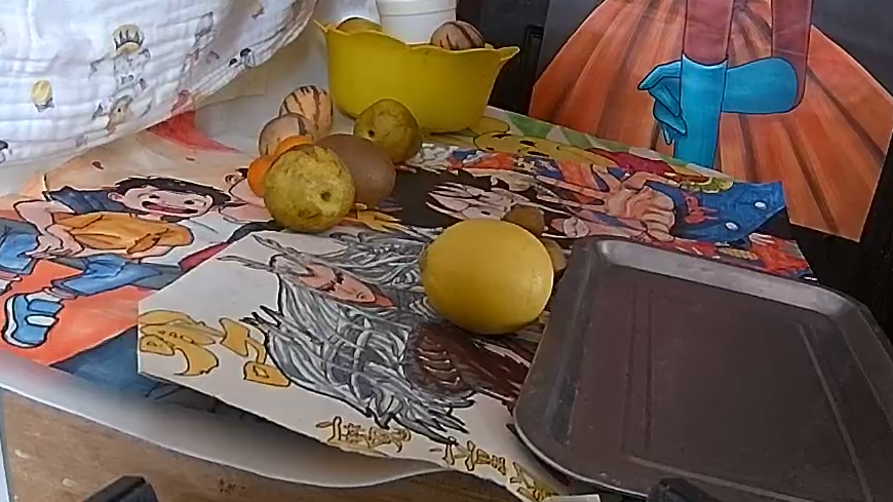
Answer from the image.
[request] In this image, is the large yellow fruit at 489,275 narrower than 30 mm?
[reply] No.
[request] If you measured from the camera, would the yellow bowl at 437,85 or the metal tray at 768,391 be closer?
[reply] The metal tray.
[request] The large yellow fruit at 489,275 is how far from the camera? I need it in mm.
[reply] About 334 mm.
[request] How far from the large yellow fruit at 489,275 is the metal tray at 768,391? I need it in mm.
[reply] About 154 mm.
